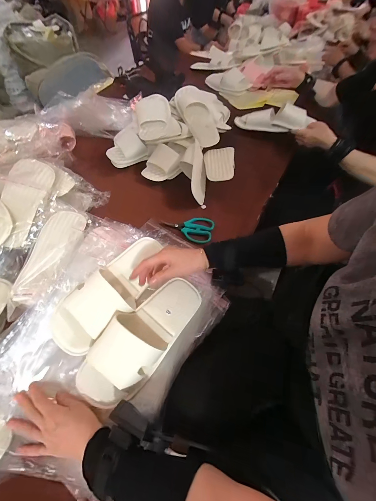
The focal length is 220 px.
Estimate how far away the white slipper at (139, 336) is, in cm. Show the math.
Opposite edges: (182, 279), (89, 403)
Real size across the line of sight: about 29.7 cm
Apparent size = sqrt((182 - 89)^2 + (403 - 279)^2) = 155 px
Distance from the camera = focal length * real size / apparent size = 220 * 29.7 / 155 = 42.2 cm
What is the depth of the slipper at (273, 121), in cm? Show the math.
Opposite edges: (234, 120), (315, 120)
Real size across the line of sight: about 30.1 cm
Apparent size = 315 - 234 = 81 px
Distance from the camera = focal length * real size / apparent size = 220 * 30.1 / 81 = 81.8 cm
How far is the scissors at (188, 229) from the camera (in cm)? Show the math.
Opposite edges: (160, 223), (214, 223)
Real size across the line of sight: about 15.2 cm
Apparent size = 214 - 160 = 54 px
Distance from the camera = focal length * real size / apparent size = 220 * 15.2 / 54 = 61.9 cm
